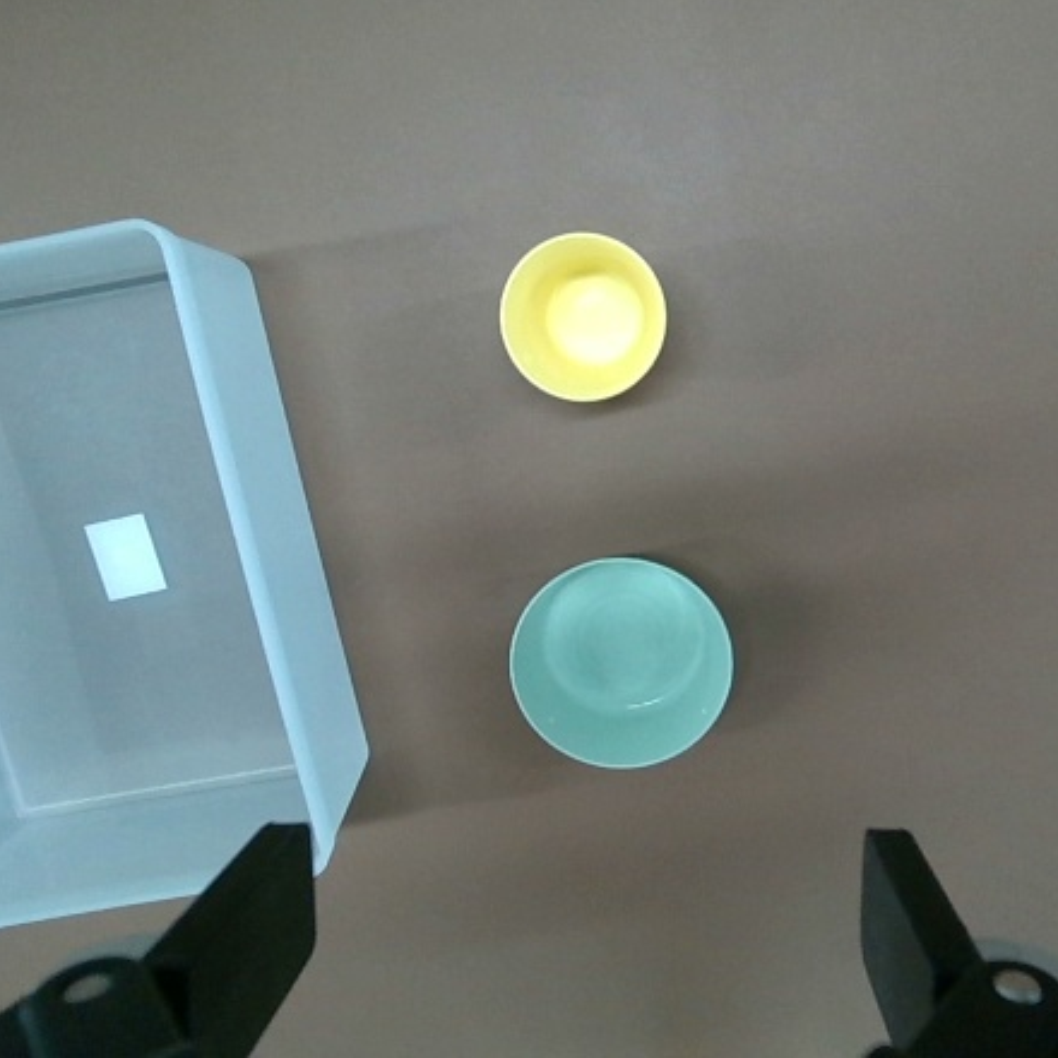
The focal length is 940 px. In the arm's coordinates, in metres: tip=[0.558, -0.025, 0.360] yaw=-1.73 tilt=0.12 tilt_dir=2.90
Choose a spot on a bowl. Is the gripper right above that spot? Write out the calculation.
Bowl: pixel (621, 648)
Where the gripper would land: (639, 463)
Gap right in the picture ≈ -0.013 m
Gap up in the picture ≈ -0.108 m
Picture right, in the arm's axes = (cos(yaw), sin(yaw)) = (cos(-1.73), sin(-1.73)) = (-0.159, -0.987)
Picture up, in the arm's axes = (-sin(yaw), cos(yaw)) = (0.987, -0.159)
Move = gap right × picture right + gap up × picture up = -0.013 × (-0.159, -0.987) + (-0.108) × (0.987, -0.159) = (-0.105, 0.030) m
Target = tip + move = (0.558, -0.025) + (-0.105, 0.030) = (0.453, 0.005) m
Length of the move = √((-0.105)² + 0.030²) = 0.109 m
Lined up (within 0.02 m)? 0.109 ≥ 0.02, so no
